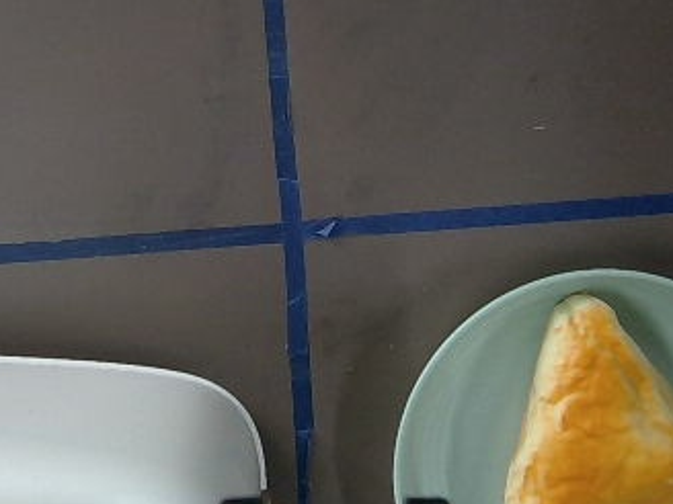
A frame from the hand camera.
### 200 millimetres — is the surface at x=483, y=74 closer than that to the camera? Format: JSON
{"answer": false}

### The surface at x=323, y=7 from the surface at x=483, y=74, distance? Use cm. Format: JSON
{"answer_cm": 8.6}

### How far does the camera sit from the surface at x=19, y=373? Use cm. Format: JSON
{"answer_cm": 43.2}

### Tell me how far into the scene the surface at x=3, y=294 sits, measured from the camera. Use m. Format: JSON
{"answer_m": 0.469}

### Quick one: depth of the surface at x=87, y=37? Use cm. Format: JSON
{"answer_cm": 45.4}

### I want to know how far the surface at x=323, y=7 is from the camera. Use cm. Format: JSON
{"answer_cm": 46.0}

